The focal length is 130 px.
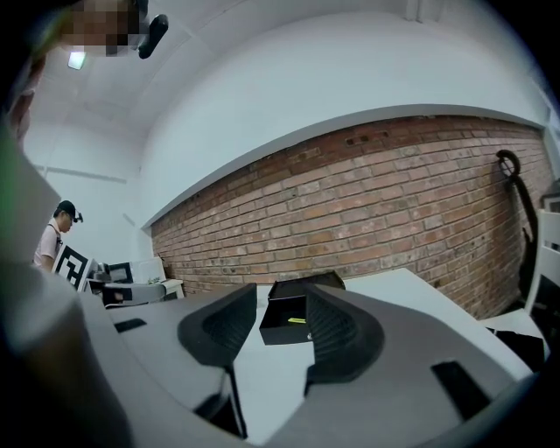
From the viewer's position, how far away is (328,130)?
20.53 inches

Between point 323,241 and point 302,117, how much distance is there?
56.5 centimetres

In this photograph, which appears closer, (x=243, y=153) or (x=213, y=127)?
(x=243, y=153)

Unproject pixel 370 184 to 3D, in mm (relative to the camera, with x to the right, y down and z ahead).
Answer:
(397, -167, 508)

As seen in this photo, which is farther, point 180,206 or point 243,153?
point 180,206

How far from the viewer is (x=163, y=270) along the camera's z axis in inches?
38.46

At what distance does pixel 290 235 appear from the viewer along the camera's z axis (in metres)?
0.640

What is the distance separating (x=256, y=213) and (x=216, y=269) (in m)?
0.501

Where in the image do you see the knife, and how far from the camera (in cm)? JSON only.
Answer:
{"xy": [298, 320], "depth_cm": 32.2}

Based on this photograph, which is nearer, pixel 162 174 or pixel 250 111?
pixel 250 111

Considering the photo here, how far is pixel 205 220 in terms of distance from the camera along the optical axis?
2.896 ft

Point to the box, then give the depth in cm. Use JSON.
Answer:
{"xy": [277, 331], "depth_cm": 25.2}

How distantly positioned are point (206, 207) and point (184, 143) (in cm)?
58.2

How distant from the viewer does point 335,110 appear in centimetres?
43.1

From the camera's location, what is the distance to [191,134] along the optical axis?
2.615 feet

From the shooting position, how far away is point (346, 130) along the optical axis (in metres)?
0.542

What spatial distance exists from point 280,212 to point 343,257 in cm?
37.1

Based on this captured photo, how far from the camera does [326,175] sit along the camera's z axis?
1.909ft

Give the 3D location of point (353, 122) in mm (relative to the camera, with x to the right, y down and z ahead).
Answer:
(323, -448, 464)
